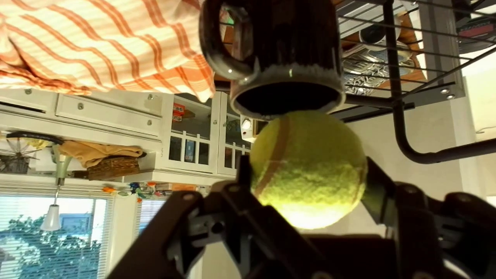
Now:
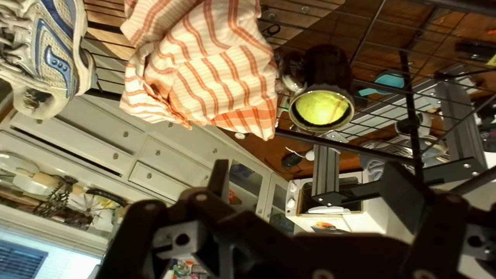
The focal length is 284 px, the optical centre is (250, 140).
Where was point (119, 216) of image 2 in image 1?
[59, 153]
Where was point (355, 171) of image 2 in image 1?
hidden
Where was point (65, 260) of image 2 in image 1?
[13, 207]
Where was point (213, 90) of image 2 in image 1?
[96, 48]
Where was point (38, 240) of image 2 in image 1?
out of view
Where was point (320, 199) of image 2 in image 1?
hidden
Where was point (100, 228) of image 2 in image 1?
[42, 168]
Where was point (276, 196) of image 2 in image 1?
[229, 105]
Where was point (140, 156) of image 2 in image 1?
hidden
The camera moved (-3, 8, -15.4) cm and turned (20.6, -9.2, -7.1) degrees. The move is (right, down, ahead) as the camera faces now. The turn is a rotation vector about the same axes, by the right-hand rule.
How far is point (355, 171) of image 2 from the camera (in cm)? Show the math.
Match in image 1: hidden, so can't triangulate
Estimated depth ≈ 120.5 cm
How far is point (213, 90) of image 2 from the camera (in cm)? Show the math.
Match in image 1: (96, 48)
Lens distortion: small
Corrected for the turn = (96, 48) rotated by (-20.6, 9.2, 7.1) degrees = (162, 142)
Disparity in y = 142 - 90 = 52 px
Pixels from centre = 142 - 140 = 2 px
Depth = (focal length × move down - pixels from centre × move ahead) / disparity = (284 × 8 - 2 × (-15.4)) / 52 = (2272 - (-30.8)) / 52 = 2302.8 / 52 = 44.3 cm
